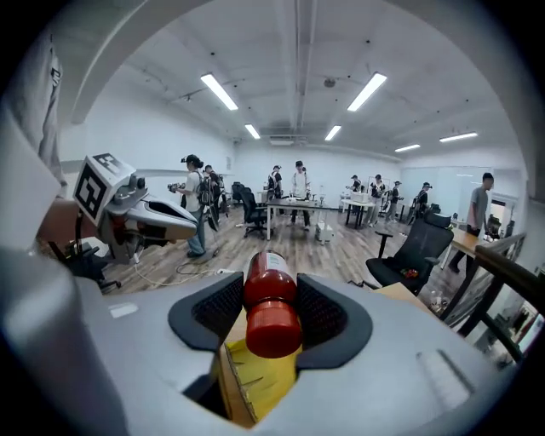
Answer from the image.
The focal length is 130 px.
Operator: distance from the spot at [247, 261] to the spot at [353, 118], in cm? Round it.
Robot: 547
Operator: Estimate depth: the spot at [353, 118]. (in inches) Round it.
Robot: 136
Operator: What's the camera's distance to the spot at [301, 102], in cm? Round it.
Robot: 295
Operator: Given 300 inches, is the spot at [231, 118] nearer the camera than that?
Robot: yes
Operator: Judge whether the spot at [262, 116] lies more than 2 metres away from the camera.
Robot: yes
